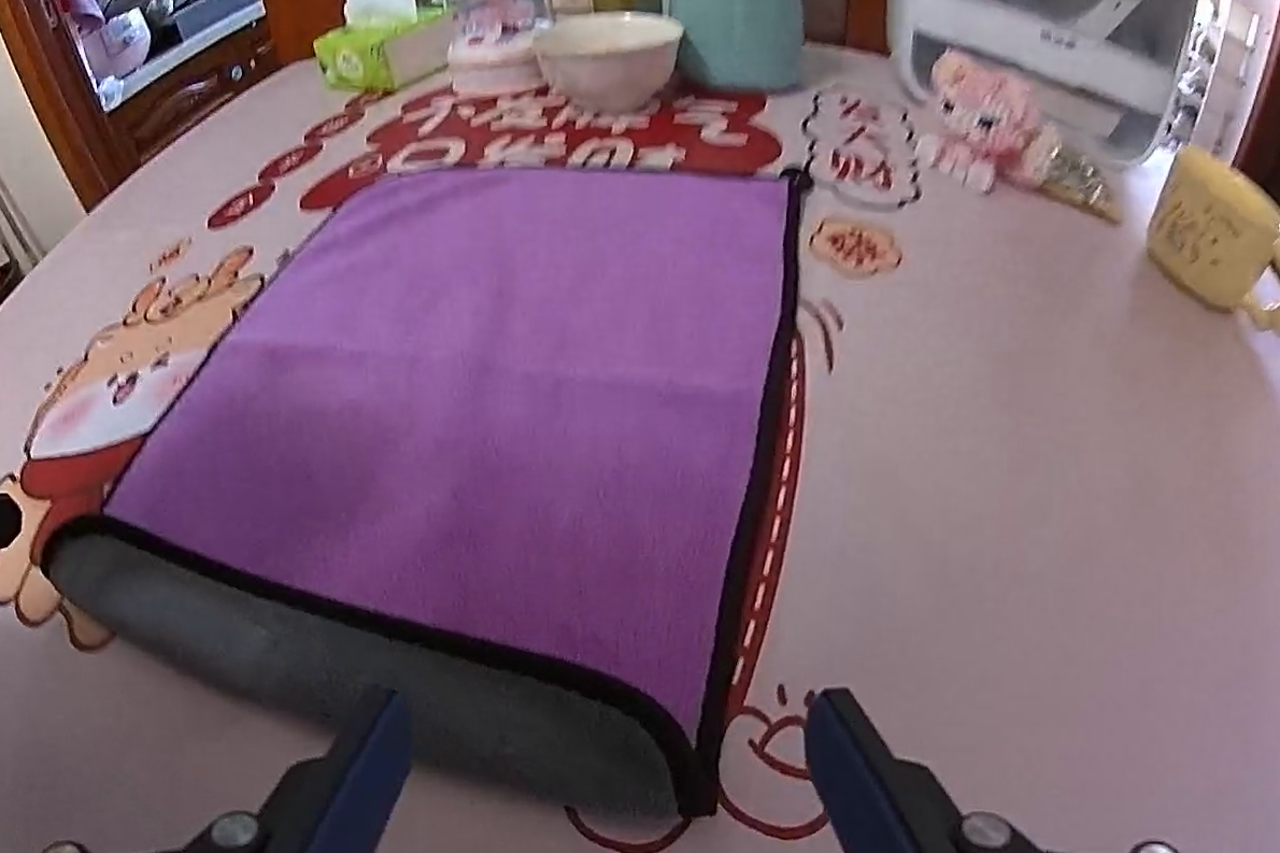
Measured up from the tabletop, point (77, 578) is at 16 mm.
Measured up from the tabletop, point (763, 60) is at 32 mm.
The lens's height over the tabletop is 193 mm.
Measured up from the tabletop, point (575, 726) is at 16 mm.
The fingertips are 64 mm off the tabletop.
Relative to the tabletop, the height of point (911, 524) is 0 mm.
